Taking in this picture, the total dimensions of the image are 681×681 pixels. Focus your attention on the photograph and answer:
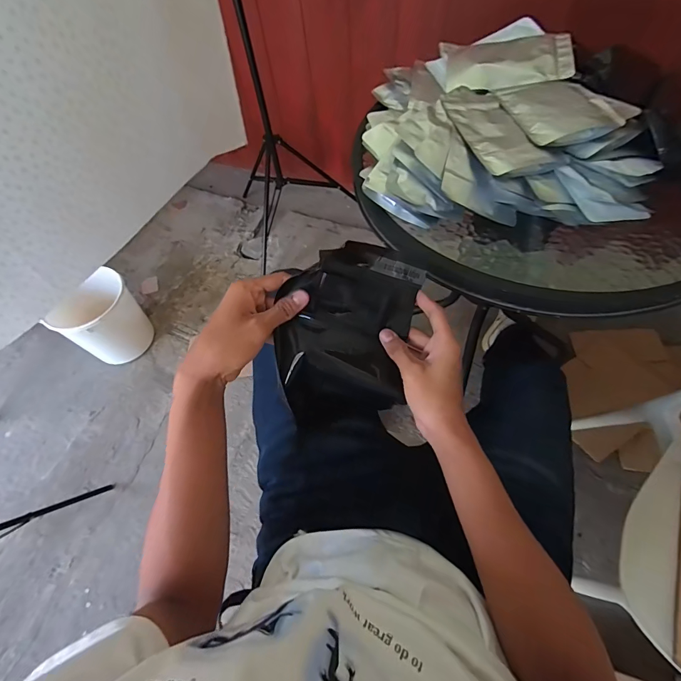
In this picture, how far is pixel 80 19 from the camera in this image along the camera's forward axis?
0.685m

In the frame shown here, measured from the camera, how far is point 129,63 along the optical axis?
0.792 m

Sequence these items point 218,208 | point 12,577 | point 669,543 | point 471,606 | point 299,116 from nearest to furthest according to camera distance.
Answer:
point 471,606
point 669,543
point 12,577
point 299,116
point 218,208

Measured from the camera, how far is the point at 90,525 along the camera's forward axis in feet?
3.247

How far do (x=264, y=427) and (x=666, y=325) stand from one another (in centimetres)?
130.5

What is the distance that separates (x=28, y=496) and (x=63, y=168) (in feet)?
2.812

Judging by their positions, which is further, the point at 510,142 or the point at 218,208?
the point at 218,208

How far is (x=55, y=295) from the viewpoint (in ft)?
2.780

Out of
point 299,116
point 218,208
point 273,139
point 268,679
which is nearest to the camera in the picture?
point 268,679

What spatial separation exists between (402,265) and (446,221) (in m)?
0.143

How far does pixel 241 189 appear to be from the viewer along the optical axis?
1672mm

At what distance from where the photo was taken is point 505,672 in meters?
0.331

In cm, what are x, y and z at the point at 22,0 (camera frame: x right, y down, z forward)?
(-51.2, -54.8, 60.1)

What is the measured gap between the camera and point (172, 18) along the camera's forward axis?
2.706 ft

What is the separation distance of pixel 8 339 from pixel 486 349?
1215mm

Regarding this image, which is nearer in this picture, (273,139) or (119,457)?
(119,457)

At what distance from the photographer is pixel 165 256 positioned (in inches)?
57.89

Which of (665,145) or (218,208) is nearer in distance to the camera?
(665,145)

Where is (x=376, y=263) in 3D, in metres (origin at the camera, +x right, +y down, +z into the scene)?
(0.041, -0.089, 0.429)

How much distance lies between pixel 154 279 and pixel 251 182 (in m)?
0.572

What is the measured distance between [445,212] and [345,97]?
1.033 metres

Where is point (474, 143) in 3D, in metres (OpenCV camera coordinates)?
(0.189, -0.278, 0.527)

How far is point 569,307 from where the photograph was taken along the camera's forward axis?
462 mm
